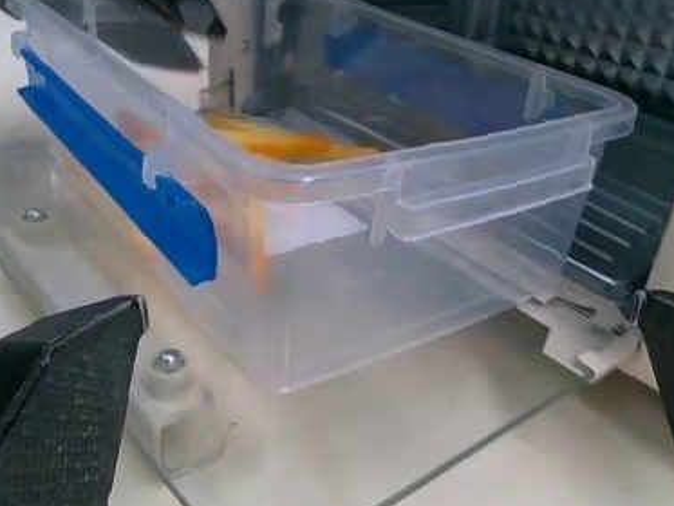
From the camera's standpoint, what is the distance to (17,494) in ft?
0.21

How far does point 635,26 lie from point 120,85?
0.31 meters

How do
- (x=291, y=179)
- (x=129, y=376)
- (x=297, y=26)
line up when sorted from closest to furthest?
(x=129, y=376), (x=291, y=179), (x=297, y=26)

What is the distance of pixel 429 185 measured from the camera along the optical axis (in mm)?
192

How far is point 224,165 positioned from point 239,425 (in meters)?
0.10

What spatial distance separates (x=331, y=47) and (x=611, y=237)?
167mm

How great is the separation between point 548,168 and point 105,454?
171mm

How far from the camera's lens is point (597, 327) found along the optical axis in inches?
9.42

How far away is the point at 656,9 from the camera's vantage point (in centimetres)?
39.2

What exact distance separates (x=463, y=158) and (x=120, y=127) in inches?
4.48

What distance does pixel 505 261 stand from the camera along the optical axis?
23.4 cm

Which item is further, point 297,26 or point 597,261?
point 297,26

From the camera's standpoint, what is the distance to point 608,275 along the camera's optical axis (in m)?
0.26

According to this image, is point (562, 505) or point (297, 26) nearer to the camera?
point (562, 505)

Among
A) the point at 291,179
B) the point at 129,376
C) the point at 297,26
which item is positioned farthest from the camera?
the point at 297,26

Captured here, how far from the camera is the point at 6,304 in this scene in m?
0.29

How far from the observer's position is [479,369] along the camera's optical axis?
0.27 metres

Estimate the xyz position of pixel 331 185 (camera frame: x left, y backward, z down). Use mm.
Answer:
(1, -171, -16)

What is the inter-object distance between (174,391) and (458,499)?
9.0 centimetres

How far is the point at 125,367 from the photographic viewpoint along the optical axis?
0.10 m

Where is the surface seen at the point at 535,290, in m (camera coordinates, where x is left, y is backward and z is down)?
(-0.071, -0.251, 0.013)

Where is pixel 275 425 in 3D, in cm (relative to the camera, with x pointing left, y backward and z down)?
(2.0, -23.4, 5.7)
